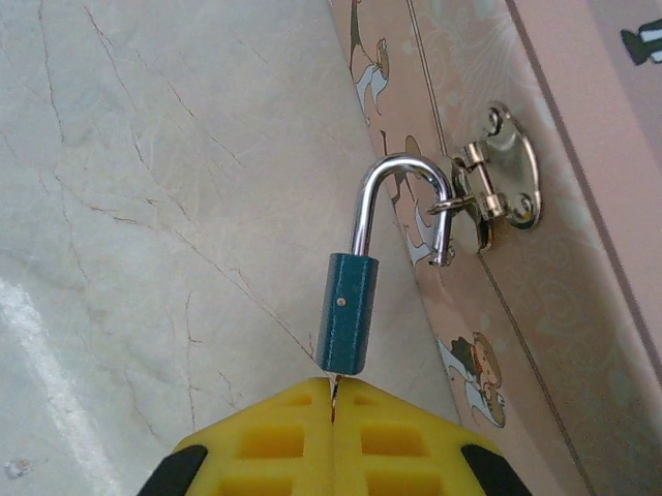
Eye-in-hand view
Query: From this vantage point, how far off is the spot at (180, 159)?
(A) 31 centimeters
(B) 7 centimeters
(C) 14 centimeters
Result: C
Query: Depth of the spot at (99, 165) from the viewer?
(A) 14 centimeters
(B) 62 centimeters
(C) 131 centimeters
(D) 30 centimeters
Result: A
Query: From this vantage point, how far off is the spot at (396, 125)?
(A) 8 centimeters
(B) 12 centimeters
Result: B
Query: is the spot at (330, 129) closer than 6 centimeters to the camera
(A) Yes
(B) No
Result: B
Query: I'm checking: the spot at (276, 246) further than 30 centimeters from the camera?
(A) No
(B) Yes
Result: A
Query: What is the depth value of the spot at (144, 102)?
(A) 26 centimeters
(B) 15 centimeters
Result: B
Query: How far from the spot at (180, 159) is the spot at (144, 102)?
(A) 5 centimeters
(B) 1 centimeter
(C) 3 centimeters
Result: C
Query: distance from camera to the spot at (246, 120)?
(A) 6 centimeters
(B) 15 centimeters
(C) 4 centimeters
(D) 9 centimeters
Result: B
